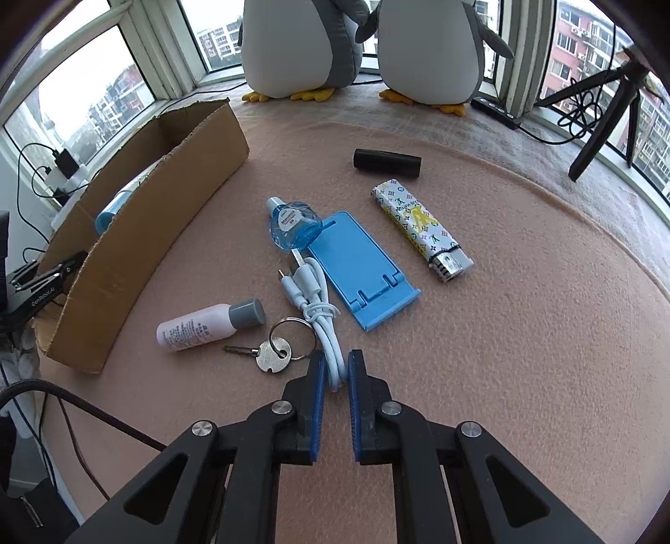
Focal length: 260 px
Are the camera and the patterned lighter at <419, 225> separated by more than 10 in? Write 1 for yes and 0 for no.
0
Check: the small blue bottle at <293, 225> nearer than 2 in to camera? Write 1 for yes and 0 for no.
0
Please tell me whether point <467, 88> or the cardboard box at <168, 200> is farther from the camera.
point <467, 88>
